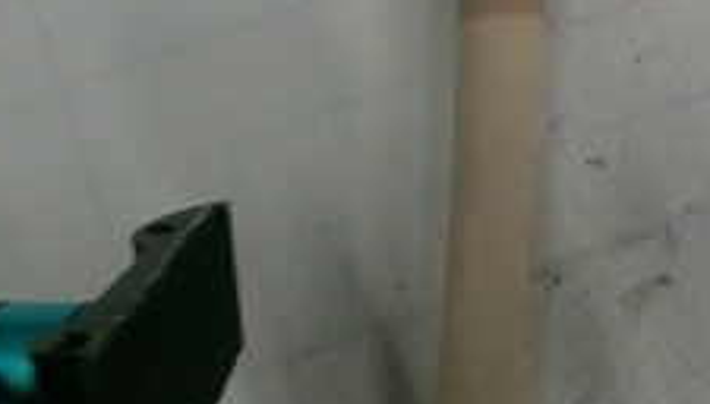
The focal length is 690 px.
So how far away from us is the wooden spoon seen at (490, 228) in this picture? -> 4.6 inches.
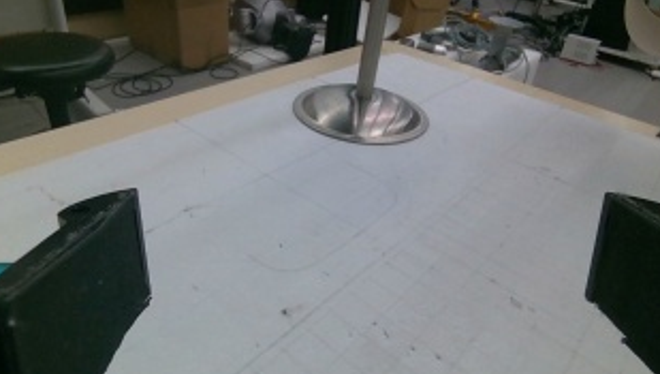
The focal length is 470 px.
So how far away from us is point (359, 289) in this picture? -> 11.6 inches.
